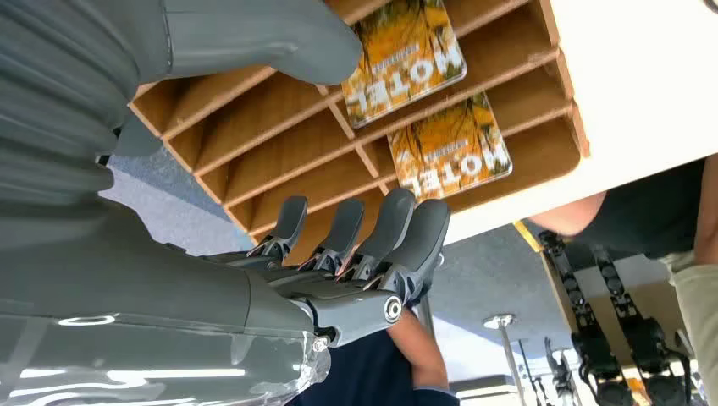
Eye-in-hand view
Prompt: Depth reading at the spot at (685, 386) in metres?
Response: ~1.57 m

Prompt: Along the viewing direction, how far away is the spot at (687, 389) in metres?
Response: ~1.56 m

Prompt: Checking: how far is the spot at (687, 389) from the spot at (685, 386) in metres?
Response: ~0.01 m

